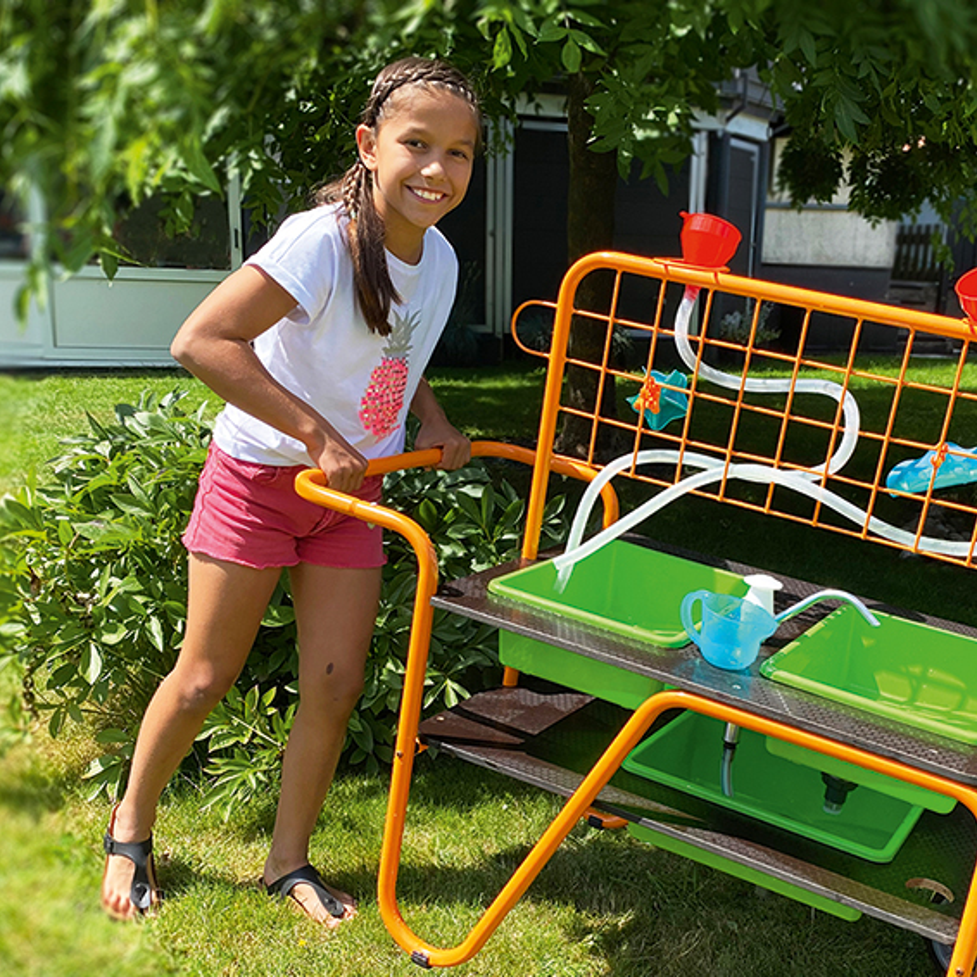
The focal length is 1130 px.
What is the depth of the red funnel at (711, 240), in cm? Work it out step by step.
Endpoints: (680, 238), (741, 238)
Actual size ~ 11.2 cm
Apparent size = 741 - 680 = 61 px
Depth = focal length * actual size / apparent size = 1130 * 11.2 / 61 = 207.5 cm
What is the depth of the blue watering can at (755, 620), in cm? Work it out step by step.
Endpoints: (697, 648), (856, 596)
Actual size ~ 28.6 cm
Apparent size = sqrt((856 - 697)**2 + (648 - 596)**2) = 167 px
Depth = focal length * actual size / apparent size = 1130 * 28.6 / 167 = 193.5 cm
